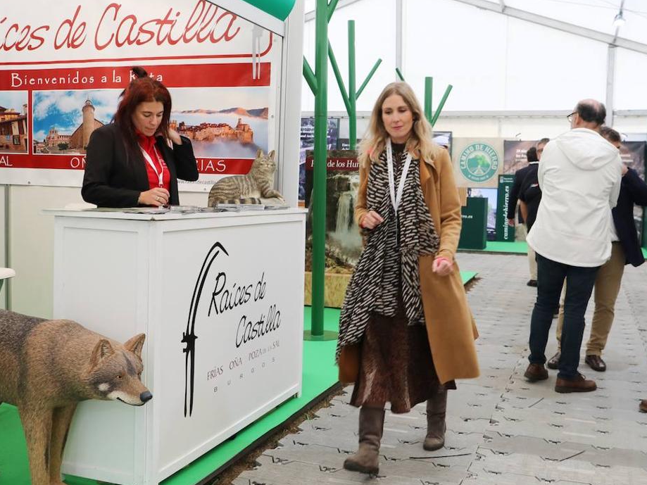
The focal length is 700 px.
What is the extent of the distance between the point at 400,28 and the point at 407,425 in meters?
13.9

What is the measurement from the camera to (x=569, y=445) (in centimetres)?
309

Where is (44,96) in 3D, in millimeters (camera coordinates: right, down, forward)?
(-1774, -932, 4451)

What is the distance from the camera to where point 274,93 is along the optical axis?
4075 millimetres

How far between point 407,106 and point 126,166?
1116mm

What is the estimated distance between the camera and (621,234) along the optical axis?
164 inches

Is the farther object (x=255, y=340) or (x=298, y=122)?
(x=298, y=122)

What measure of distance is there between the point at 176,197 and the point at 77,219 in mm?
747

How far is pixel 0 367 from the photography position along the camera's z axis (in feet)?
7.27

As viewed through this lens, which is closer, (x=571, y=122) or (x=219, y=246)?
(x=219, y=246)

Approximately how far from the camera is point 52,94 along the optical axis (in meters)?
4.44

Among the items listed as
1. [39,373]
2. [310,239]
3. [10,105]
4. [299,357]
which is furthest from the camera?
[310,239]

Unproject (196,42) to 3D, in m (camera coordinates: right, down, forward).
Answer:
(-0.76, -1.20, 4.18)

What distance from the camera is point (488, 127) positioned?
605 inches

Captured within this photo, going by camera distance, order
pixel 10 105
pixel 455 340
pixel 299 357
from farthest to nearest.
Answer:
1. pixel 10 105
2. pixel 299 357
3. pixel 455 340

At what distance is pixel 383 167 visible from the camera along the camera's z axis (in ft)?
8.87

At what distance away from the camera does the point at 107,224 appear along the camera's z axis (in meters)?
2.34

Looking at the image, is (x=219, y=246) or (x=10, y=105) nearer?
(x=219, y=246)

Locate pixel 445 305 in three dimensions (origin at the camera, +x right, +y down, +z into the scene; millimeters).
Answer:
(449, 234, 2603)

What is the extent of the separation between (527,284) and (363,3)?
33.4 ft

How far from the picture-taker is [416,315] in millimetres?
2604

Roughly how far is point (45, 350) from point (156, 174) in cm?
99

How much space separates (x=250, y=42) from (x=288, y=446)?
232 centimetres
